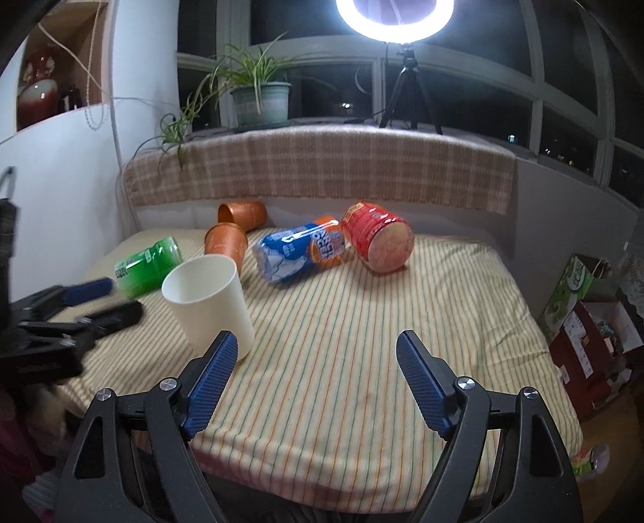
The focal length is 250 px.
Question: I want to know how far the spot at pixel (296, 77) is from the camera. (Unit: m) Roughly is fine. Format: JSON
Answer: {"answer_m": 0.95}

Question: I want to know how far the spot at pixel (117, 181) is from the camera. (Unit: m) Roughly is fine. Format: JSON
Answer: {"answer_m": 0.49}

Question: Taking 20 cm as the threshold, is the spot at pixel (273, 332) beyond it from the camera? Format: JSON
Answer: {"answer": true}

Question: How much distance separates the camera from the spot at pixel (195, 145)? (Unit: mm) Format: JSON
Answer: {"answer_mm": 442}

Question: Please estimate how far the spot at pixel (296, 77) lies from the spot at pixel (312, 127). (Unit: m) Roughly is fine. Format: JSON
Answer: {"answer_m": 0.84}

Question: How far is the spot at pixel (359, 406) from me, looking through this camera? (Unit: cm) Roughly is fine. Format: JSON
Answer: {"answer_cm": 19}

